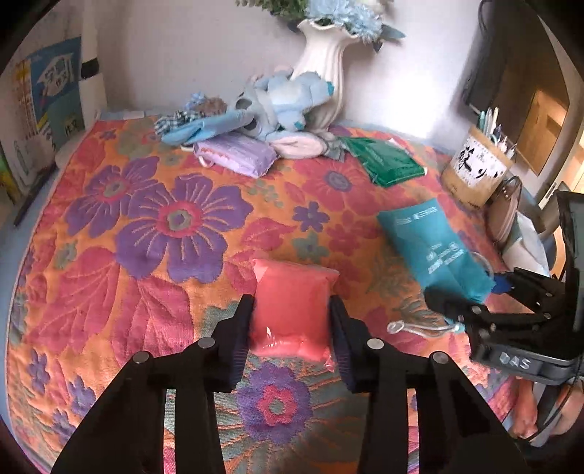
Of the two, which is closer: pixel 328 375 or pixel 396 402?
pixel 396 402

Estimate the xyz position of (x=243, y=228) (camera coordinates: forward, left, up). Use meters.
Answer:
(0.164, 0.034, 0.012)

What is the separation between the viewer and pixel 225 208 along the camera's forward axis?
0.566ft

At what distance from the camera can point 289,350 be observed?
0.09 metres

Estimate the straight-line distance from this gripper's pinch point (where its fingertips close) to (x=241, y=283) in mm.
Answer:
32

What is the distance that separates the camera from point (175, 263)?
0.440 feet

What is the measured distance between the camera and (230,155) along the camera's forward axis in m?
0.20

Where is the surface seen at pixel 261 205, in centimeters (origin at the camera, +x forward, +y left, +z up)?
(18.3, 2.3, 3.2)

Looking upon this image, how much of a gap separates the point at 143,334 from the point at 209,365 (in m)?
0.06

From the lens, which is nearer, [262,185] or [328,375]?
[328,375]

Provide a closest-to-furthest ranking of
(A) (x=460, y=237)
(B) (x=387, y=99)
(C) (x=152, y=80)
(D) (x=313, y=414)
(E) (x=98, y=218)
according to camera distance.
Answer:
(D) (x=313, y=414)
(E) (x=98, y=218)
(A) (x=460, y=237)
(C) (x=152, y=80)
(B) (x=387, y=99)

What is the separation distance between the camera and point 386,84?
35.2 centimetres

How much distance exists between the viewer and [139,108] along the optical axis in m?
0.29

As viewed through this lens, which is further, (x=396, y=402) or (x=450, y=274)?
(x=450, y=274)

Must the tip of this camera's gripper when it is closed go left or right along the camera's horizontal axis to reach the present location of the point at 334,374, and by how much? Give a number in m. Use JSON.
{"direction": "right", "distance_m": 0.026}

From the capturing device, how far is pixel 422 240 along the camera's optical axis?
183 mm

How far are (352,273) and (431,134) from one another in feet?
1.84

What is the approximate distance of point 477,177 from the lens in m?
0.24

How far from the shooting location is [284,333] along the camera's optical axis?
0.300 feet

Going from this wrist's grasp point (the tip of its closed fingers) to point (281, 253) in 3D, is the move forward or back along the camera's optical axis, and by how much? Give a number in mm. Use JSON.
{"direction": "forward", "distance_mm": 26}

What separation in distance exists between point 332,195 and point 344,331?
0.15 m

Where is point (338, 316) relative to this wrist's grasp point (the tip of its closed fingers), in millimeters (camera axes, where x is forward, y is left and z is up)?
(-33, -23, 2)

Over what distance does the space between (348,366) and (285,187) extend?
0.549ft

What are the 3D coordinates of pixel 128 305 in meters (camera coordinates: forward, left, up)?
(0.108, 0.099, -0.038)

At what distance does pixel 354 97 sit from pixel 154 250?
44.7 centimetres

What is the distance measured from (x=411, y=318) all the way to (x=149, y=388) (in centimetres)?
16.3

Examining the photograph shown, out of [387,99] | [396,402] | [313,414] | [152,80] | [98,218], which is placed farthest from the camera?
[387,99]
